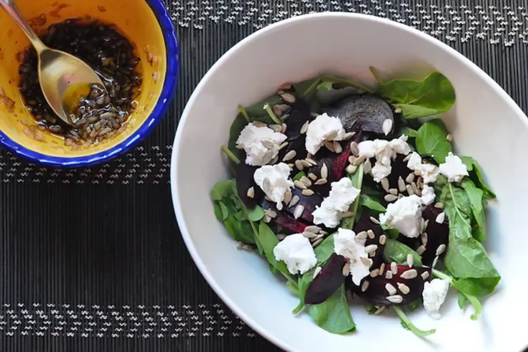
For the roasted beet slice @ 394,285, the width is 0.03 meters.
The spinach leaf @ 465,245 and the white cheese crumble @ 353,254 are 0.07 meters apart.
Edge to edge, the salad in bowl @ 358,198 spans 0.18 meters.
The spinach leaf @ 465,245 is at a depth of 0.59 meters.
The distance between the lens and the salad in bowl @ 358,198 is 0.59 meters.
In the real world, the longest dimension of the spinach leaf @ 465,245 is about 0.08 meters.
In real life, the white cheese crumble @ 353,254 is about 0.03 meters long.
